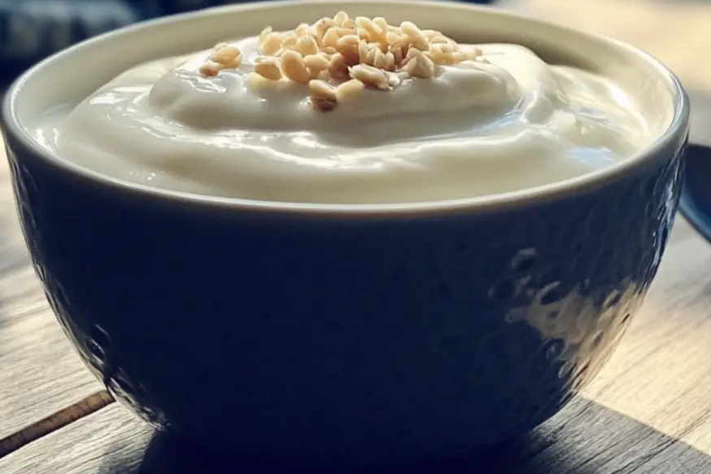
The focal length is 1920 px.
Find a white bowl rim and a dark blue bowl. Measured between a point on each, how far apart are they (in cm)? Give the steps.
White bowl rim: at (360, 211), depth ≈ 33.8 cm
Dark blue bowl: at (343, 274), depth ≈ 34.1 cm
Offset in the image plane ≈ 1.2 cm
Depth offset = 34.1 − 33.8 = 0.3 cm
Distance = √(offset in the image plane² + depth offset²) = √(1.2² + 0.3²) = 1.2 cm
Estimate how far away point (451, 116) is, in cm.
39.4
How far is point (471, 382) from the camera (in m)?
0.357
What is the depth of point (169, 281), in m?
0.348
